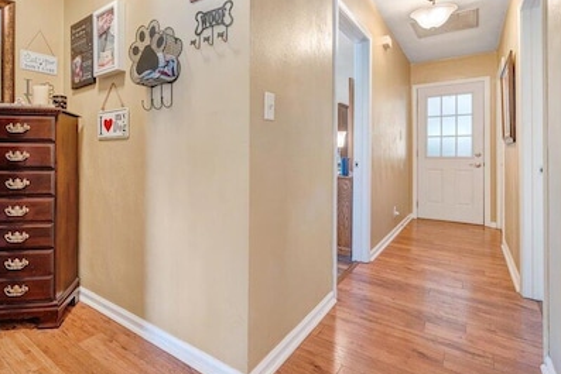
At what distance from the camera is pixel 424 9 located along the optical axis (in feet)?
9.39

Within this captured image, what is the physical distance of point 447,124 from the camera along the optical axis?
505cm

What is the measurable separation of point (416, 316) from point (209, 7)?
2166mm

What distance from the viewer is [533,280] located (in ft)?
8.39

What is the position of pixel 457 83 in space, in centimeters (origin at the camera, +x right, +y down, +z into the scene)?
(249, -154, 490)

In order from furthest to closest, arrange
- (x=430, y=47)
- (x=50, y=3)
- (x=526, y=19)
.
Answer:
(x=430, y=47), (x=526, y=19), (x=50, y=3)

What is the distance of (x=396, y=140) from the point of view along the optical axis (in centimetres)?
412

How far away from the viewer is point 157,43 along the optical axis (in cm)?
153

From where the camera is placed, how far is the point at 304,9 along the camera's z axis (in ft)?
5.68

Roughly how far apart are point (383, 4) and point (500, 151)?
7.56ft

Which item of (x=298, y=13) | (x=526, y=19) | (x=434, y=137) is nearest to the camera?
(x=298, y=13)

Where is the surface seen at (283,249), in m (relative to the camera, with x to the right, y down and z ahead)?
(-0.01, 0.30, 1.67)

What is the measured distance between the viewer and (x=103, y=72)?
177 centimetres

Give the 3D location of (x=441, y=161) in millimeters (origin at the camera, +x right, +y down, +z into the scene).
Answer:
(2334, -436, 5172)

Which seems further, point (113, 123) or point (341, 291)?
point (341, 291)

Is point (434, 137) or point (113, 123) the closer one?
point (113, 123)

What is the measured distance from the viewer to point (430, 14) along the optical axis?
283 cm

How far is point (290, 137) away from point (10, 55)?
1.94 metres

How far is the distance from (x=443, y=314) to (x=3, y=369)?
2.45 metres

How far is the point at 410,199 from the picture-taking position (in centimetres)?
523

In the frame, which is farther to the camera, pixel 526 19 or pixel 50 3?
pixel 526 19

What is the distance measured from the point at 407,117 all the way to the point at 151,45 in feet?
13.6

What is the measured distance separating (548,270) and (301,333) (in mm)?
1213
